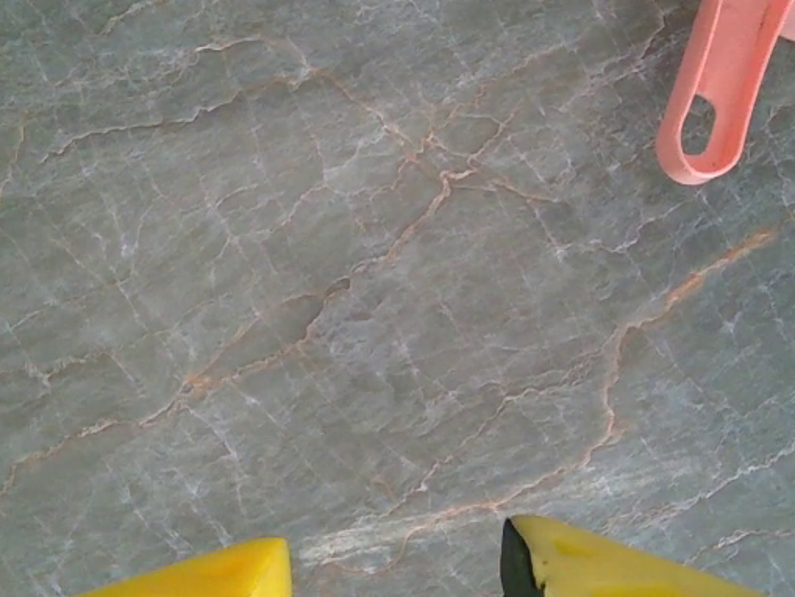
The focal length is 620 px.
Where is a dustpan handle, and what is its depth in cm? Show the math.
Location: (736, 25)
Edges: (683, 58), (760, 83)
Size in the image = √((760 − 683)² + (83 − 58)²) = 81 px
Physical size ≈ 2.6 cm
Depth = focal length × physical size / size in the image = 620 × 2.6 / 81 = 19.9 cm
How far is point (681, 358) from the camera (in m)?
0.251
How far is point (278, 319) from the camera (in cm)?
23.7
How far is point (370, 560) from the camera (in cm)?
24.9
